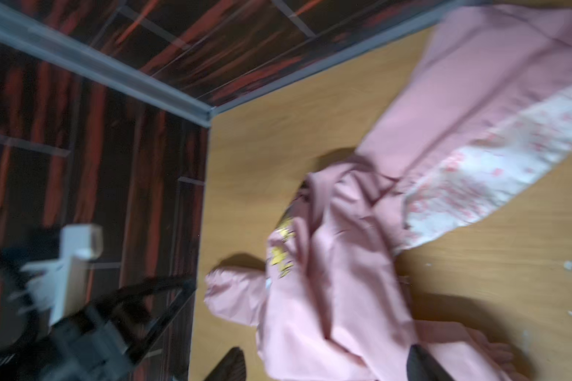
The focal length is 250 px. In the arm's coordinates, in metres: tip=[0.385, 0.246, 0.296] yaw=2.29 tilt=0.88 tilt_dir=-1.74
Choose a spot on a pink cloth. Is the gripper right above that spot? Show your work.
Pink cloth: at (339, 330)
Going straight down, the gripper lands at: (453, 292)
Error right in the picture ~ -0.100 m
Error up in the picture ~ -0.034 m
Picture right, in the arm's axes = (cos(yaw), sin(yaw)) = (cos(2.29), sin(2.29)) = (-0.659, 0.752)
Picture up, in the arm's axes = (-sin(yaw), cos(yaw)) = (-0.752, -0.659)
Move = error right * picture right + error up * picture up = -0.100 * (-0.659, 0.752) + (-0.034) * (-0.752, -0.659) = (0.091, -0.053) m
New position = tip + move = (0.385, 0.246) + (0.091, -0.053) = (0.476, 0.193) m
Distance to move = sqrt(0.091**2 + (-0.053)**2) = 0.105 m
Lined up (within 0.02 m)? 0.105 >= 0.02, so no
